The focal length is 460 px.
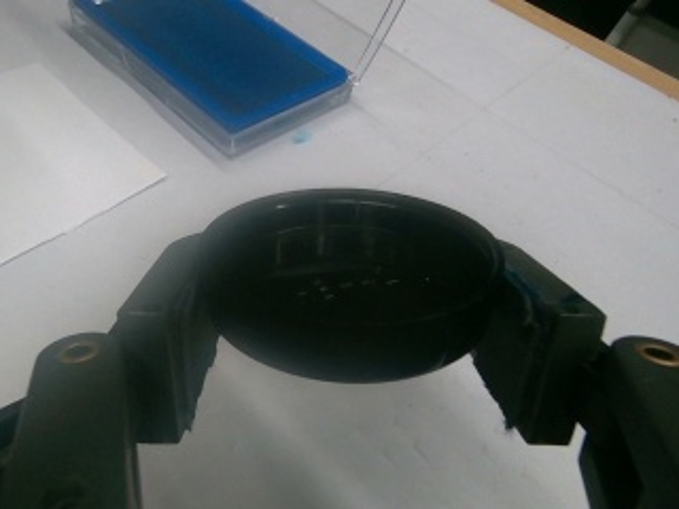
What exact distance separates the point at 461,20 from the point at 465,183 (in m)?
0.192

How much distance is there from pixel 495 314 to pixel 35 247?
6.26 inches

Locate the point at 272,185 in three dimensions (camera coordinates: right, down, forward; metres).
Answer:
(-0.031, -0.031, 0.208)

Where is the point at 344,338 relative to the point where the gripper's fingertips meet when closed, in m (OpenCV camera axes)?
(0.002, 0.004, -0.044)

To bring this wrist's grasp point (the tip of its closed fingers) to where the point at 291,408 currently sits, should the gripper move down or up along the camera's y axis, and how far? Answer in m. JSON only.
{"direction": "down", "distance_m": 0.042}

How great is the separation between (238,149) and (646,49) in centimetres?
168.5

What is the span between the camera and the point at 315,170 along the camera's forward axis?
0.220 m

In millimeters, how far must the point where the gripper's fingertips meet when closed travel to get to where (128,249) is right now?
99

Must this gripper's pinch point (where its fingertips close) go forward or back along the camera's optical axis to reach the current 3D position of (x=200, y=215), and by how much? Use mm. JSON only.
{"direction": "forward", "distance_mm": 75}

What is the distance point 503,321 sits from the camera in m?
0.082

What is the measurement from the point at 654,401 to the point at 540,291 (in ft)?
0.072

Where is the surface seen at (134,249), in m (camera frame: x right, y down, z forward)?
(-0.079, -0.002, 0.170)

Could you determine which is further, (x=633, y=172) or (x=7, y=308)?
(x=633, y=172)

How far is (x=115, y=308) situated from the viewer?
0.505ft

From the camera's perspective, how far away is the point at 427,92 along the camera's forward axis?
11.31 inches

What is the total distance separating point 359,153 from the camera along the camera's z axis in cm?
23.7

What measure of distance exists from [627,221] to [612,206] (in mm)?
11

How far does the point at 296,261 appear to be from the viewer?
0.090 m

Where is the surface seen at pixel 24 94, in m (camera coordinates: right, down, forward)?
(-0.149, -0.076, 0.205)

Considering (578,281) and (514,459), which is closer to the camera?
(514,459)

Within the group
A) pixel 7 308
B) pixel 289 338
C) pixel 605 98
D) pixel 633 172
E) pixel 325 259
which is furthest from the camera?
pixel 605 98

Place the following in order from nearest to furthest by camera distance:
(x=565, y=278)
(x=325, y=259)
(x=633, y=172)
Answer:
(x=325, y=259) → (x=565, y=278) → (x=633, y=172)

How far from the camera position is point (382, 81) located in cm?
28.2

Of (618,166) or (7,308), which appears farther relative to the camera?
(618,166)

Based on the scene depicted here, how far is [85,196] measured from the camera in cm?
17.9

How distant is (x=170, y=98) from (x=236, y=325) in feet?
0.595

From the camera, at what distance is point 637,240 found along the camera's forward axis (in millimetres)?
245
